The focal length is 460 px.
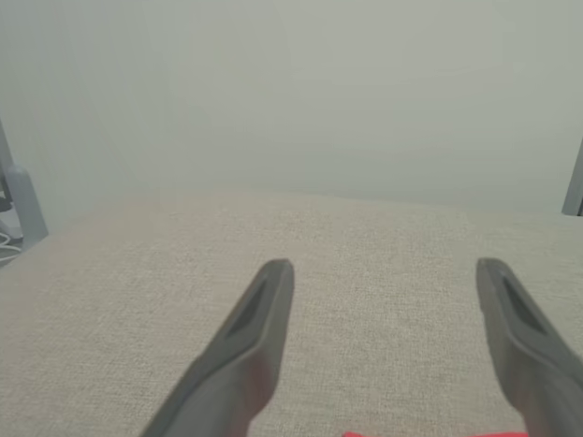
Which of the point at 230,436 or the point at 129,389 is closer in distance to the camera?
the point at 230,436

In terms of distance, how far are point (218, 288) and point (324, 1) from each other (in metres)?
0.510

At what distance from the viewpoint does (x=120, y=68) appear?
813mm

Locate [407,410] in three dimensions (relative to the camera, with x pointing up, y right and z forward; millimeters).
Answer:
(-98, 58, 222)

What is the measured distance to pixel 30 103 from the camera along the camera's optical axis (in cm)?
88.9

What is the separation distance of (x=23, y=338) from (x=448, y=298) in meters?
0.264

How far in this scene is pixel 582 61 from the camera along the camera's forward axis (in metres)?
0.606

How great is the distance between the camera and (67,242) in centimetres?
42.5

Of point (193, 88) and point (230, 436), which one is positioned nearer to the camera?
point (230, 436)

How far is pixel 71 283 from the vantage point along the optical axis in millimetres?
358

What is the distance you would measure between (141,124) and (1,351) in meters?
0.599

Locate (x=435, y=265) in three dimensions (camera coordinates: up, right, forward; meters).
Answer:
(-0.036, 0.110, 0.338)

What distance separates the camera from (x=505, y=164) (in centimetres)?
69.2

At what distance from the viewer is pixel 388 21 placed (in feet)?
2.178

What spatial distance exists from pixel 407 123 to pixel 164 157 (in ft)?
1.391

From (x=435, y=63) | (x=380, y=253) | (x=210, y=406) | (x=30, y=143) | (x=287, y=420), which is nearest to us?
(x=210, y=406)

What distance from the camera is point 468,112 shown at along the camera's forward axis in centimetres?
68.0

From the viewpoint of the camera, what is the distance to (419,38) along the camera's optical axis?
66.0 centimetres

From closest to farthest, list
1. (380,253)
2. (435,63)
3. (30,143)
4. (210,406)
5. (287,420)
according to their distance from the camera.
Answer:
(210,406)
(287,420)
(380,253)
(435,63)
(30,143)

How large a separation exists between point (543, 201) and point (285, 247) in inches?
20.69

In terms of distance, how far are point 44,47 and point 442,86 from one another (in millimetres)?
639

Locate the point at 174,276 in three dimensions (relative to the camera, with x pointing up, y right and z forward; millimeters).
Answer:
(-42, -81, 350)

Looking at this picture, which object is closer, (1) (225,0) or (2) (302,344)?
(2) (302,344)
